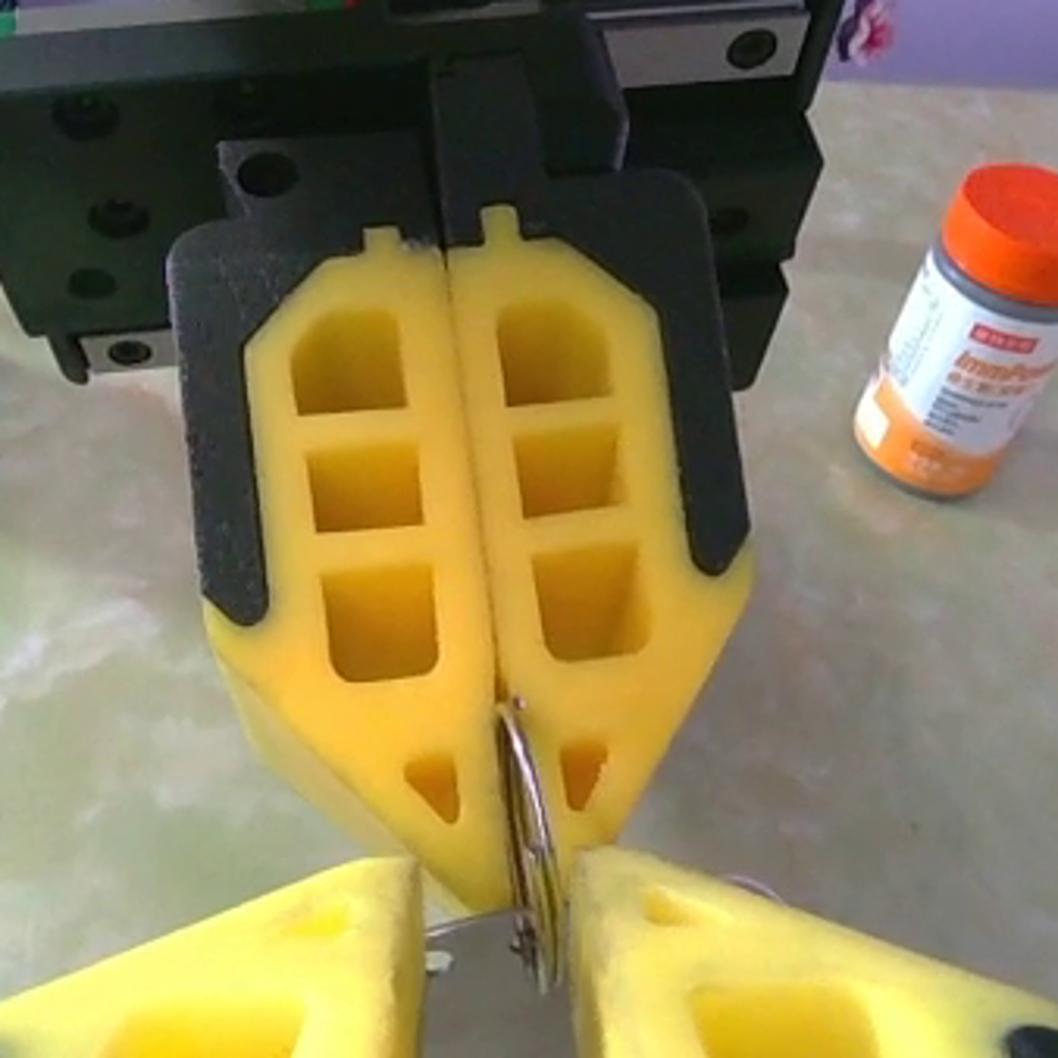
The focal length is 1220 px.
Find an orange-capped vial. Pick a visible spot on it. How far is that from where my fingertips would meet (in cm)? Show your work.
Where the fingertips would meet: at (498, 911), depth: about 9.3 cm
Orange-capped vial: at (1018, 261), depth: about 36.5 cm
Ahead = object depth - fingertip depth = 36.5 - 9.3 = 27.2 cm
Right of the fingertips: about 16.2 cm
Down from the fingertips: about -8.8 cm
Straight-line distance = sqrt(ahead^2 + right^2 + down^2) = sqrt(27.2^2 + 16.2^2 + (-8.8)^2) = 32.9 cm
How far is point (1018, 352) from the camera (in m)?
0.384
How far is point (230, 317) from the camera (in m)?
0.115
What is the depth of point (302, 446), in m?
0.112
